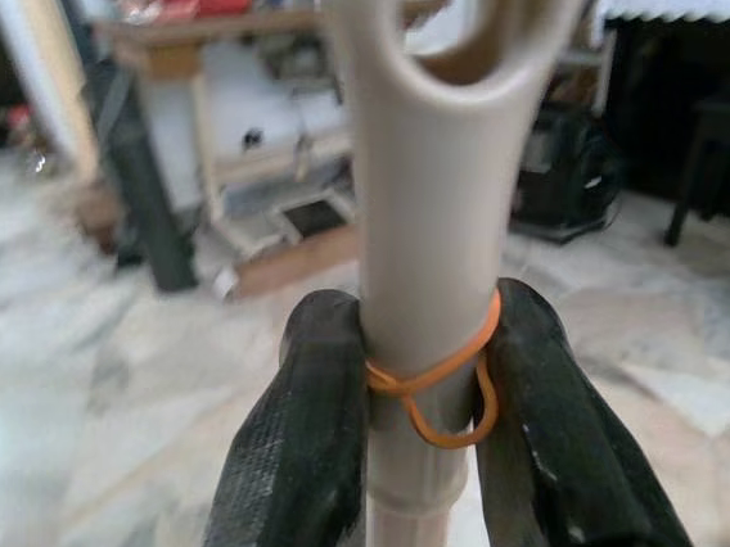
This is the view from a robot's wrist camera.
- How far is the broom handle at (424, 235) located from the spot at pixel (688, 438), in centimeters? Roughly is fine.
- About 116 cm apart.
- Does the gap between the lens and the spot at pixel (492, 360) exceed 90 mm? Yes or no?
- no
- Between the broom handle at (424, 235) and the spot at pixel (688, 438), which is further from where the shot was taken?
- I'd go with the spot at pixel (688, 438).
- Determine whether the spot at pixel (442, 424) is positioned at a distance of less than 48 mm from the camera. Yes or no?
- no
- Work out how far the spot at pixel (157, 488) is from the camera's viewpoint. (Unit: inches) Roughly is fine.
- I'd estimate 39 in.
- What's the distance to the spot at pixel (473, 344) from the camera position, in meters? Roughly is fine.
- It's 0.08 m away.
